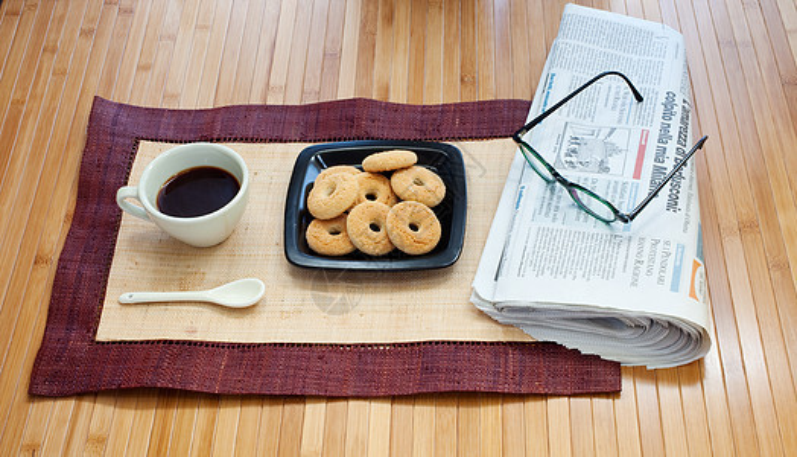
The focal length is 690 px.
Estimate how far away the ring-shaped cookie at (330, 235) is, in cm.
66.3
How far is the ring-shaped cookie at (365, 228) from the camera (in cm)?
65.7
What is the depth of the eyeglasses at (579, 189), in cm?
68.5
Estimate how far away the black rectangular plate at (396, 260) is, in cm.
69.3
